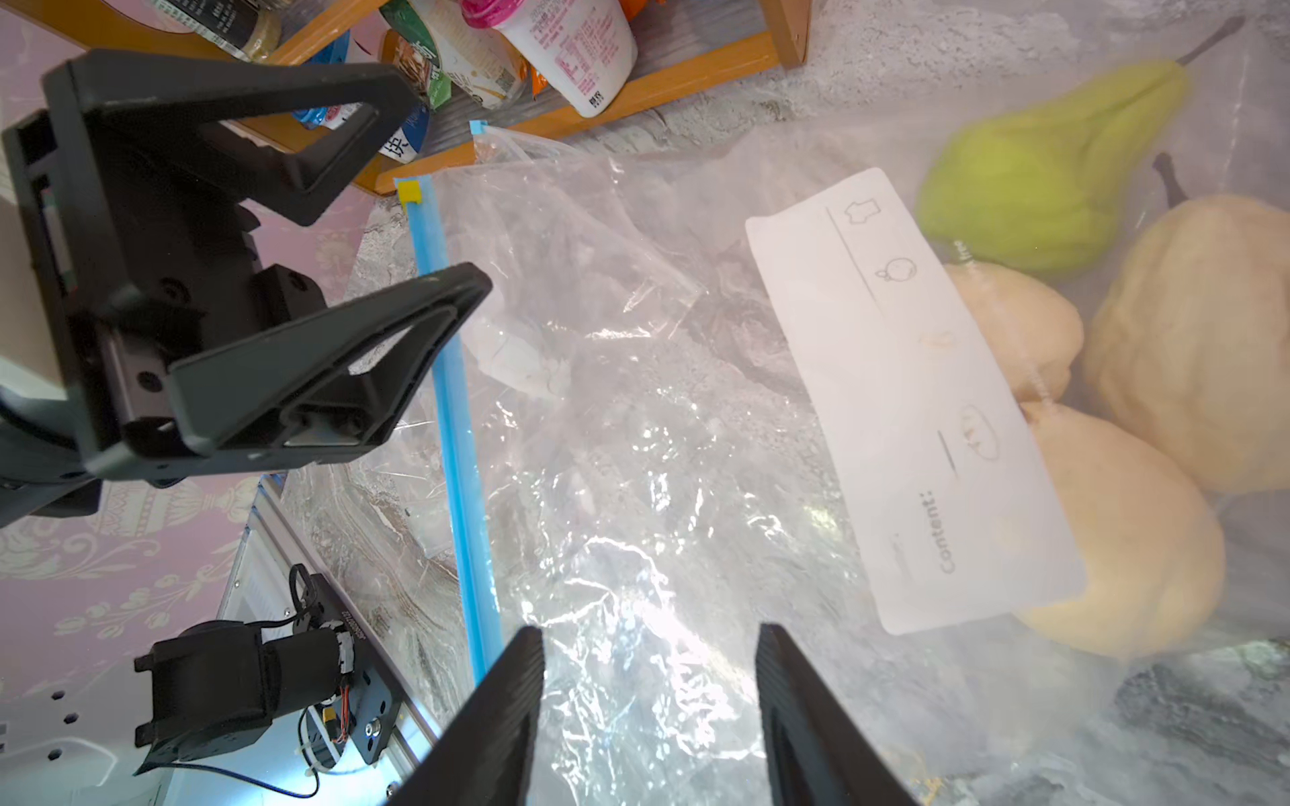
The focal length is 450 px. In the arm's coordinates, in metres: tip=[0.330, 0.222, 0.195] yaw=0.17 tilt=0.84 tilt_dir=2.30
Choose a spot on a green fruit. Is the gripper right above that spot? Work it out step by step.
Green fruit: at (1023, 189)
Spot straight below the gripper: (817, 563)
Offset right in the image ≈ 0.099 m
Offset up in the image ≈ 0.140 m
Image right, in the arm's axes = (cos(yaw), sin(yaw)) = (cos(0.17), sin(0.17)) = (0.986, 0.169)
Image up, in the arm's axes = (-sin(yaw), cos(yaw)) = (-0.169, 0.986)
Move = offset right * image right + offset up * image up = 0.099 * (0.986, 0.169) + 0.140 * (-0.169, 0.986) = (0.074, 0.155) m
Target = tip + move = (0.330, 0.222) + (0.074, 0.155) = (0.404, 0.377) m
Length of the move = sqrt(0.074^2 + 0.155^2) = 0.172 m
Lined up (within 0.02 m)? 0.172 >= 0.02, so no
